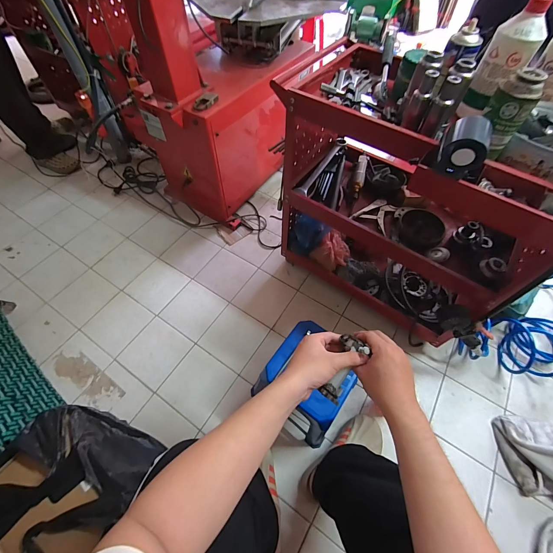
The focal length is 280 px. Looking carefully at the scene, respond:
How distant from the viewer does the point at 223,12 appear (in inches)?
39.82

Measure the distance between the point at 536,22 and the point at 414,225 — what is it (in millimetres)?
492

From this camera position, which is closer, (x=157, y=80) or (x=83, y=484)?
(x=83, y=484)

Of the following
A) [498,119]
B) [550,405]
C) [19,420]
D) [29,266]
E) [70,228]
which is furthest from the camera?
[70,228]

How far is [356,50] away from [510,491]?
1.404 metres

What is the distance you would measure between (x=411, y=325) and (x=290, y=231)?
0.563m

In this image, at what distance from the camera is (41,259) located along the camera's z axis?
1.280 meters

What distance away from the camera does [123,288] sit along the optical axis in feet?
3.889

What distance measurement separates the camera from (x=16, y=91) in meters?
1.473

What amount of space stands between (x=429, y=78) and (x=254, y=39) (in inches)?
34.01

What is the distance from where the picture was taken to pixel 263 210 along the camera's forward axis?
1.443 meters

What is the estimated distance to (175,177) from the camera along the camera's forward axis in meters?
1.321

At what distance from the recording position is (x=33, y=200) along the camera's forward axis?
1493 mm

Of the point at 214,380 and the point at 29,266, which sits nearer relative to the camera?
the point at 214,380

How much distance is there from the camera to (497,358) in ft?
3.555

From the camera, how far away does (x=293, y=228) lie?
109.3cm

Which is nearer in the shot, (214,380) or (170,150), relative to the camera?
(214,380)

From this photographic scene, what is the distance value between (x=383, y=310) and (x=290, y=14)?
1188 millimetres

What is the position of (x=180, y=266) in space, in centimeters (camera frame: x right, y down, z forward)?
(-42.6, -4.8, 125.0)

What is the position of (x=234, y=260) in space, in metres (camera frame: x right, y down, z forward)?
(-0.191, -0.075, 1.262)

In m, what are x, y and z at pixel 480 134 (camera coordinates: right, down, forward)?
(0.309, -0.216, 0.421)

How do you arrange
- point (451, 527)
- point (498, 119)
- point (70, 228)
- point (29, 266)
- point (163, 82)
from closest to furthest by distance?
point (451, 527) → point (498, 119) → point (163, 82) → point (29, 266) → point (70, 228)

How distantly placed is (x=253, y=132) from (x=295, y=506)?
1928mm
